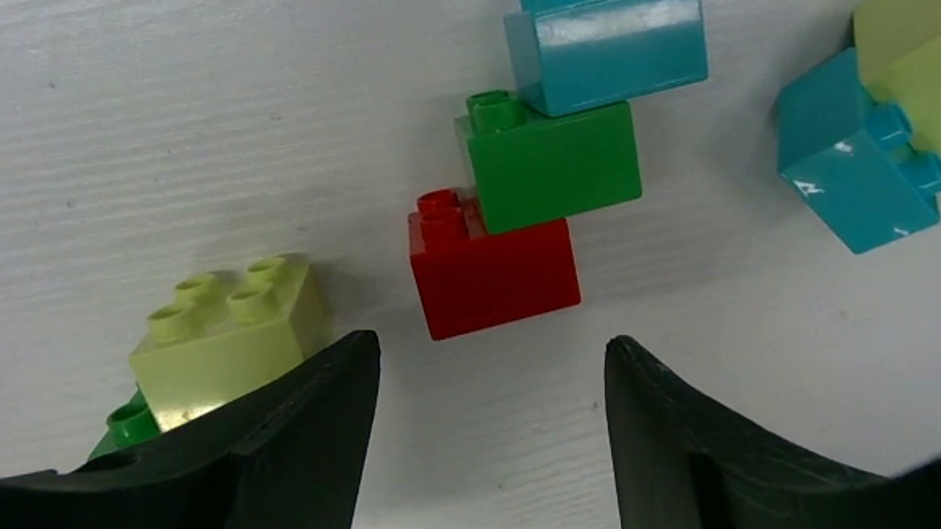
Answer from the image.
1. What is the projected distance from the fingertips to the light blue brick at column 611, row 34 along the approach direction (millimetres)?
23 mm.
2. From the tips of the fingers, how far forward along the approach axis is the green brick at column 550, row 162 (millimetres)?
11 mm.
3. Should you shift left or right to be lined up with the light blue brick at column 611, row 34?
Right.
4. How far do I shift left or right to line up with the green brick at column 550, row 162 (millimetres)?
Right by 13 mm.
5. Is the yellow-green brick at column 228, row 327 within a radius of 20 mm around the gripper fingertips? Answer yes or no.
No.
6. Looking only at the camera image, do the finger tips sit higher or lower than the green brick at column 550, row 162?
Lower.
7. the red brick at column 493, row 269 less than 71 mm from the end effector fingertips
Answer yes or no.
Yes.
